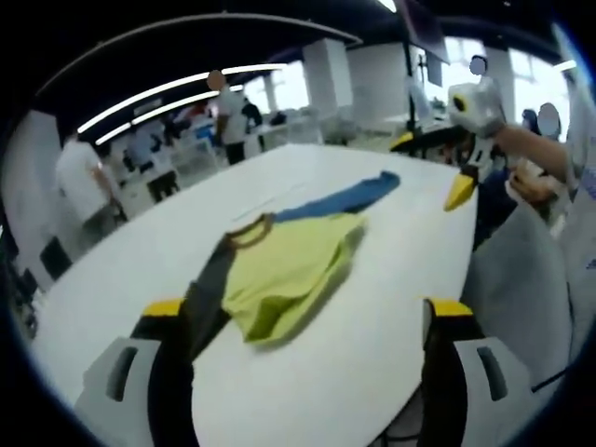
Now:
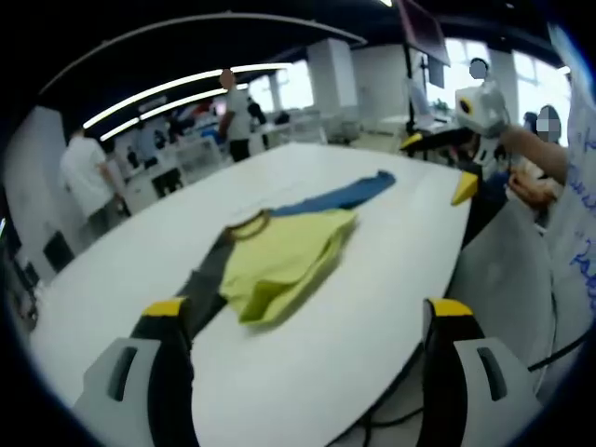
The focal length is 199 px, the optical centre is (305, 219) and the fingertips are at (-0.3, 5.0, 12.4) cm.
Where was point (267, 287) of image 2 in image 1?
[274, 302]
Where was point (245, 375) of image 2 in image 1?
[254, 397]
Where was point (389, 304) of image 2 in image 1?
[404, 317]
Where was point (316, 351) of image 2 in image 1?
[329, 370]
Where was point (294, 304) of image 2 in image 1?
[304, 320]
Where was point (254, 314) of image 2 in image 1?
[261, 332]
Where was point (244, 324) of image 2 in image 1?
[249, 342]
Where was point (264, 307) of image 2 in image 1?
[272, 324]
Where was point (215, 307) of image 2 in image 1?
[218, 324]
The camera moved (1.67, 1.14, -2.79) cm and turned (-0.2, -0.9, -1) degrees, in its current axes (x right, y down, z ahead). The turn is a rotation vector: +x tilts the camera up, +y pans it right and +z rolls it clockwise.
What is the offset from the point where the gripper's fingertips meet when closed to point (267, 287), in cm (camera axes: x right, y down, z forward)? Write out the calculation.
Same point in image 1: (274, 302)
Lens distortion: too large to triangulate
Depth ≈ 28.7 cm
Right of the camera ≈ -5.8 cm
Down from the camera ≈ 10.4 cm
From the fingertips = (right, down, depth) − fingertips = (-5.8, 10.4, 28.7) − (-0.3, 5.0, 12.4) = (-5.5, 5.4, 16.3) cm
Between the fingers? no
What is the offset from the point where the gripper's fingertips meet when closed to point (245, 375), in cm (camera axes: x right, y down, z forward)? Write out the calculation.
Same point in image 1: (254, 397)
Lens distortion: too large to triangulate
Depth ≈ 20.2 cm
Right of the camera ≈ -8.4 cm
Down from the camera ≈ 21.8 cm
From the fingertips = (right, down, depth) − fingertips = (-8.4, 21.8, 20.2) − (-0.3, 5.0, 12.4) = (-8.1, 16.8, 7.8) cm
Between the fingers? no
